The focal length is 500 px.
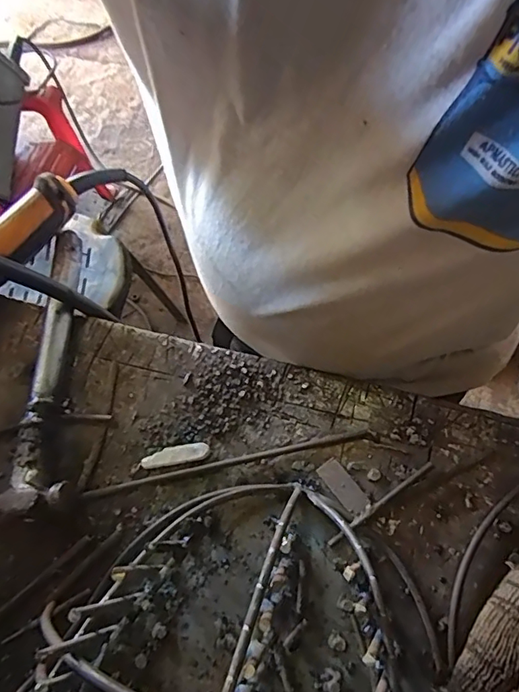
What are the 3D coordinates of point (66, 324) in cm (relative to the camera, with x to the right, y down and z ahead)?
(-15.0, -1.5, 40.4)

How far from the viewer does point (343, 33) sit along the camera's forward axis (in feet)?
0.627

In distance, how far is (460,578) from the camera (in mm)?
287

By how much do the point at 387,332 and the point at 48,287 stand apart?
0.819 ft

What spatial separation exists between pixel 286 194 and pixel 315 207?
0.018 m

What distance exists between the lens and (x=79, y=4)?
2224mm

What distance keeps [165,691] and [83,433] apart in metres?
0.181

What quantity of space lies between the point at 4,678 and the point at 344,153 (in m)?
0.369

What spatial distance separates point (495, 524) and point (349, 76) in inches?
10.54

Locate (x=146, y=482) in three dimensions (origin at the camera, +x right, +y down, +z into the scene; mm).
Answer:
(-80, 98, 354)

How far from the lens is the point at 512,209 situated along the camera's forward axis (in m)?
0.189

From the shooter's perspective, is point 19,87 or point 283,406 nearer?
point 283,406

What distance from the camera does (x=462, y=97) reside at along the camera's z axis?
0.567ft

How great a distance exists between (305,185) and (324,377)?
0.152m

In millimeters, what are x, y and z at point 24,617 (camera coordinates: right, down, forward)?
(-152, 178, 324)

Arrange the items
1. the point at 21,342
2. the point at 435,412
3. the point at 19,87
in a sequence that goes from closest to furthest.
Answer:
1. the point at 435,412
2. the point at 21,342
3. the point at 19,87

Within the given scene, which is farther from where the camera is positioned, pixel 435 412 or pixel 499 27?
pixel 435 412

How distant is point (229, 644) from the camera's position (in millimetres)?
300

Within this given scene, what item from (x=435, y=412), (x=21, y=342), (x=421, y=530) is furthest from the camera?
(x=21, y=342)

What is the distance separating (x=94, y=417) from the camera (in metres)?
0.372

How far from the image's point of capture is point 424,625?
28.2cm

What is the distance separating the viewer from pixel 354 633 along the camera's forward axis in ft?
0.955

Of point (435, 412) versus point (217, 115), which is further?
point (435, 412)
